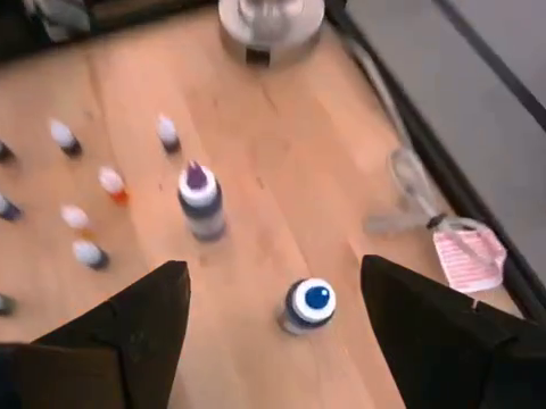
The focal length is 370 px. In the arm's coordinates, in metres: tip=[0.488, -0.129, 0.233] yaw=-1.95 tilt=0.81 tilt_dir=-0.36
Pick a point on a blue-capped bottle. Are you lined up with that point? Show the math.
Blue-capped bottle: at (309, 306)
Where the gripper would land if lowered straight down: (258, 344)
Offset right in the picture ≈ 0.031 m
Offset up in the picture ≈ 0.014 m
Picture right, in the arm's axes = (cos(yaw), sin(yaw)) = (cos(-1.95), sin(-1.95)) = (-0.370, -0.929)
Picture up, in the arm's axes = (-sin(yaw), cos(yaw)) = (0.929, -0.370)
Move = offset right × picture right + offset up × picture up = 0.031 × (-0.370, -0.929) + 0.014 × (0.929, -0.370) = (0.002, -0.034) m
New position = tip + move = (0.488, -0.129) + (0.002, -0.034) = (0.490, -0.163) m
Length of the move = √(0.002² + (-0.034)²) = 0.034 m
Lined up (within 0.02 m)? 0.034 ≥ 0.02, so no
